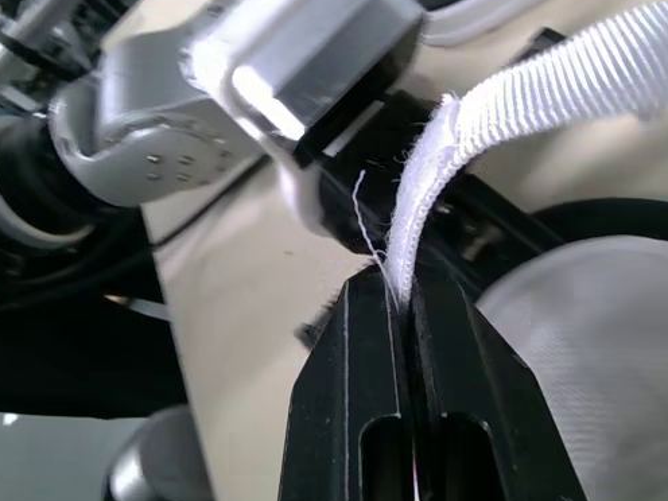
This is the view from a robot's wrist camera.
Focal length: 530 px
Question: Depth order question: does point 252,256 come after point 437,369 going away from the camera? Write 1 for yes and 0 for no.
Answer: 1

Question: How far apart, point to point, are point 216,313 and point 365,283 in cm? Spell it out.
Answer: Twenty centimetres.

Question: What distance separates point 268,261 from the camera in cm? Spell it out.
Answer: Twenty-seven centimetres.

